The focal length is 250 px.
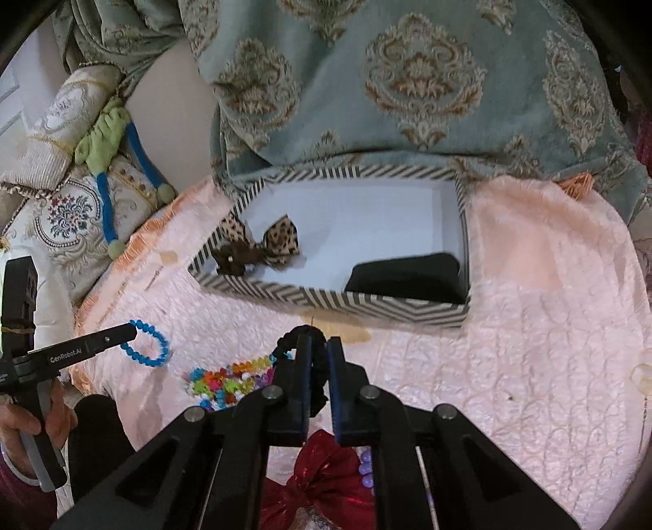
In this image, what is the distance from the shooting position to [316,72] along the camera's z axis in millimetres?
337

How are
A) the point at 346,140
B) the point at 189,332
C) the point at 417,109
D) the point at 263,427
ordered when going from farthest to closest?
the point at 346,140
the point at 417,109
the point at 189,332
the point at 263,427

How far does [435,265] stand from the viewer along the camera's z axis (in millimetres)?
198

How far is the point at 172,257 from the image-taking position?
0.427 metres

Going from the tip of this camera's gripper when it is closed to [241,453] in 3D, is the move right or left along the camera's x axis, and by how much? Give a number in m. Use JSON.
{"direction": "left", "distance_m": 0.020}

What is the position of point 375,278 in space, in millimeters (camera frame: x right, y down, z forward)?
(53, 0, 215)

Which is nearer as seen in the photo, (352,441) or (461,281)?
(352,441)

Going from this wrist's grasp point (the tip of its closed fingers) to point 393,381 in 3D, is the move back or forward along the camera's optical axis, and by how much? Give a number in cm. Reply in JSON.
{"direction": "forward", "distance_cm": 4.8}

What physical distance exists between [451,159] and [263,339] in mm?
364

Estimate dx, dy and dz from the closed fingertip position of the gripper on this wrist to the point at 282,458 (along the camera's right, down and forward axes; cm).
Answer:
(-2.6, 10.2, 2.6)

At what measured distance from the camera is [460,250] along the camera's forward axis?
226 mm

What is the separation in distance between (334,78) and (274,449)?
0.513 m

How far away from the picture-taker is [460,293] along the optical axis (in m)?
0.176

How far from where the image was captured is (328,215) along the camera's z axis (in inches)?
13.37

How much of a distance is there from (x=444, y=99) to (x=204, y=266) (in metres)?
0.443

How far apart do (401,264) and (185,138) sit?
70.8cm

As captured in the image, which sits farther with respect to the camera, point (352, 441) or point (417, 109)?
point (417, 109)

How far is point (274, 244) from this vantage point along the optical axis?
0.299 m

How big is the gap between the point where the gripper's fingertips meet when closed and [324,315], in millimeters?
112

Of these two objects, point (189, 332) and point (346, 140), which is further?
point (346, 140)

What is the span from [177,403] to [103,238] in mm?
665

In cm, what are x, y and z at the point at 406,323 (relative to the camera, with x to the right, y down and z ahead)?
(8.1, 4.0, 20.8)

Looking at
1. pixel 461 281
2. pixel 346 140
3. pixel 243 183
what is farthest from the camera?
pixel 243 183

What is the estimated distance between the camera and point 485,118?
0.255m

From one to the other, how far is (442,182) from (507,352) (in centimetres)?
24.5

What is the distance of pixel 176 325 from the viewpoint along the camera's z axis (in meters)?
0.281

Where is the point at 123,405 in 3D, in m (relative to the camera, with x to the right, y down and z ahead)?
(-0.249, 0.165, 0.220)
